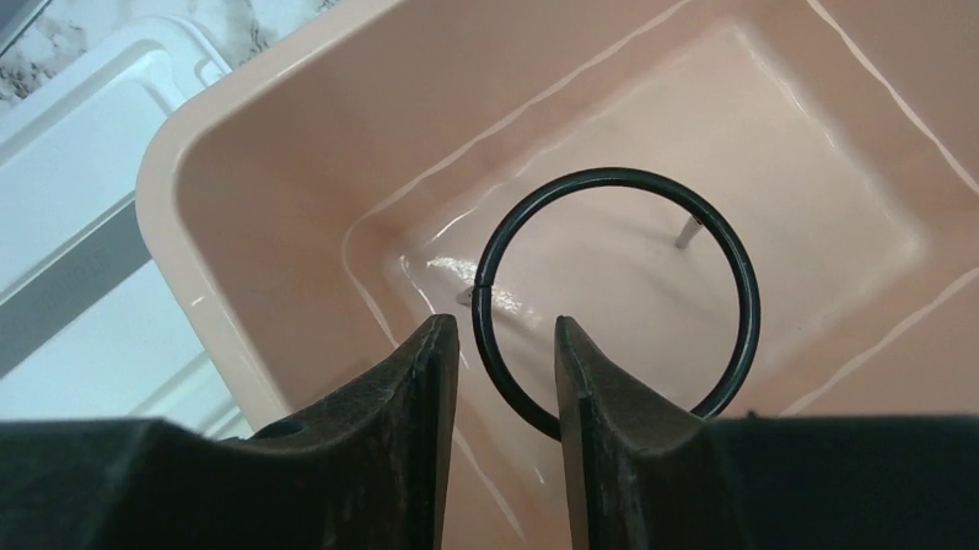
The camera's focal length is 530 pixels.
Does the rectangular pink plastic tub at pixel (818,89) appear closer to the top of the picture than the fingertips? Yes
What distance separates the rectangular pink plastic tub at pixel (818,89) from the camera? 27.6 cm
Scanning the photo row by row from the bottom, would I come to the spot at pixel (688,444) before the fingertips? Yes
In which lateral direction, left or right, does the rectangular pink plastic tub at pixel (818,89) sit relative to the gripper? Right
